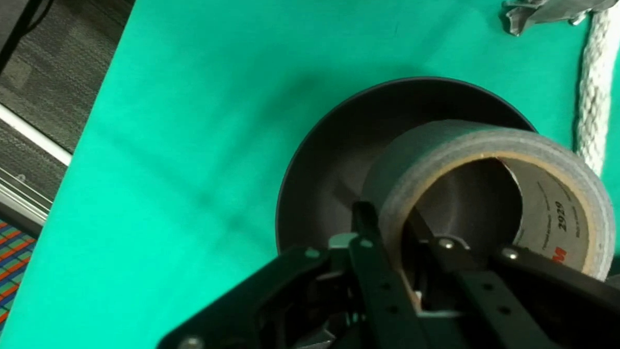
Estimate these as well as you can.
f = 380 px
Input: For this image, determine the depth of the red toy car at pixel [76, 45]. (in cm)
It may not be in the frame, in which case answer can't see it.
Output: can't see it
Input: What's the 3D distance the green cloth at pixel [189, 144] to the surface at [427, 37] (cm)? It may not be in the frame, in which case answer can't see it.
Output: 19
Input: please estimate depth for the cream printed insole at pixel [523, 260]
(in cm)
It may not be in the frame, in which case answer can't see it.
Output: can't see it
